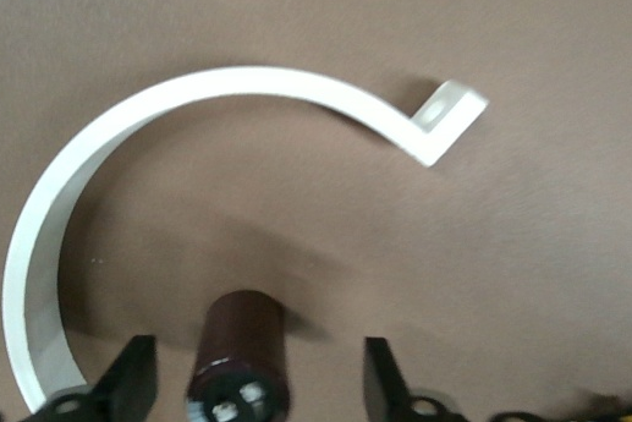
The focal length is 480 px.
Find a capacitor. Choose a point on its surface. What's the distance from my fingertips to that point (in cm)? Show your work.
Where the fingertips would meet: at (258, 374), depth ≈ 16.4 cm
Capacitor: at (240, 390), depth ≈ 12.6 cm
Ahead = object depth - fingertip depth = 12.6 - 16.4 = -3.8 cm
Right of the fingertips ≈ -0.3 cm
Down from the fingertips ≈ -1.0 cm
Straight-line distance = sqrt(ahead^2 + right^2 + down^2) = sqrt((-3.8)^2 + (-0.3)^2 + (-1.0)^2) = 3.9 cm
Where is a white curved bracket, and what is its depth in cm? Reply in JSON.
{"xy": [44, 366], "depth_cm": 15.2}
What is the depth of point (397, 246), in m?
0.167
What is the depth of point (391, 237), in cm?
16.7
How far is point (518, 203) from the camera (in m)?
0.166
